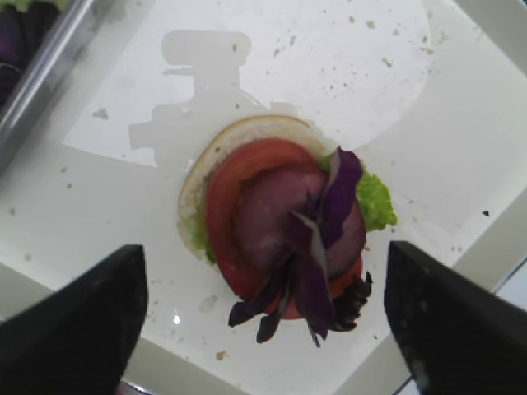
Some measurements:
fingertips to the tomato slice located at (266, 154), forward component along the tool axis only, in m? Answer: 0.065 meters
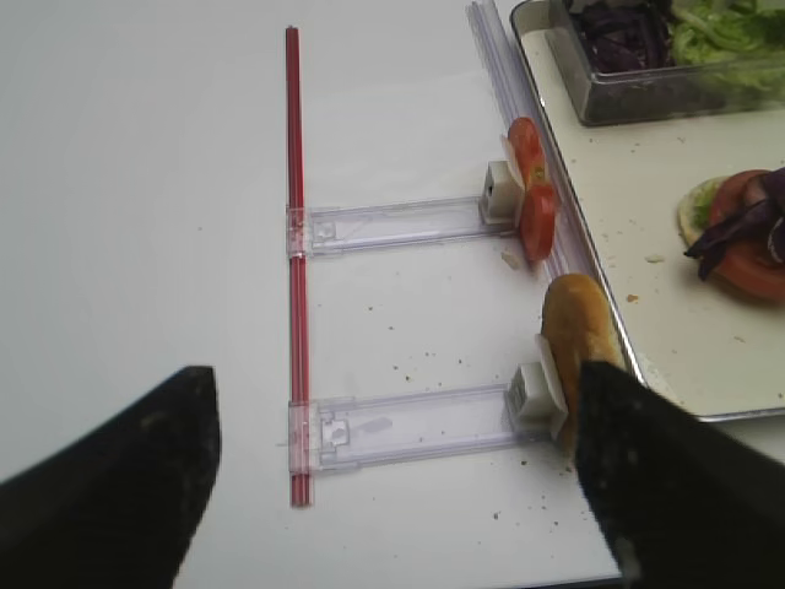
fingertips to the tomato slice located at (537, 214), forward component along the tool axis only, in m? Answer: 0.231 meters
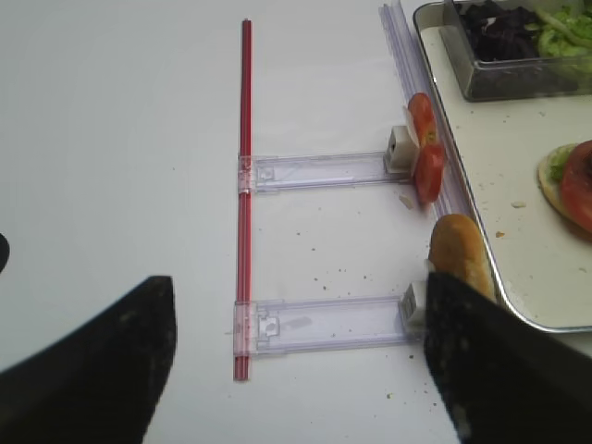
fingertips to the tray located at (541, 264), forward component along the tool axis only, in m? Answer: 0.203 meters
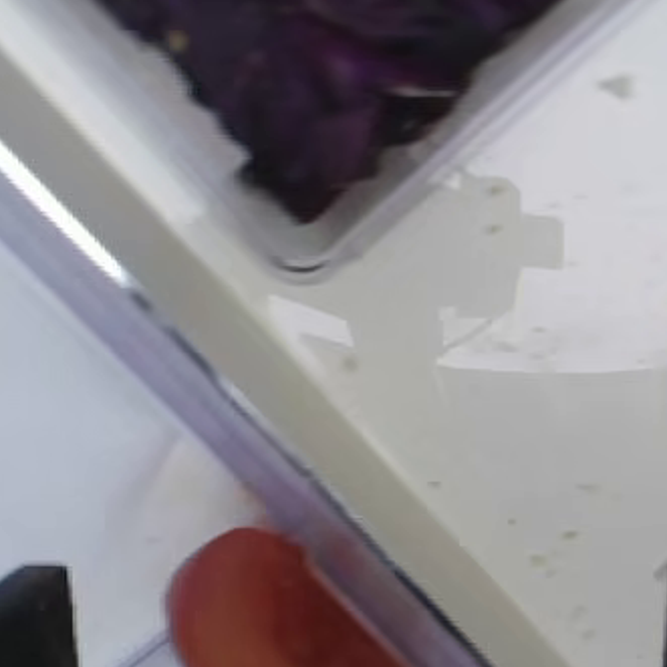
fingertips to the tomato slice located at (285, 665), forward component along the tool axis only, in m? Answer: 0.057 meters
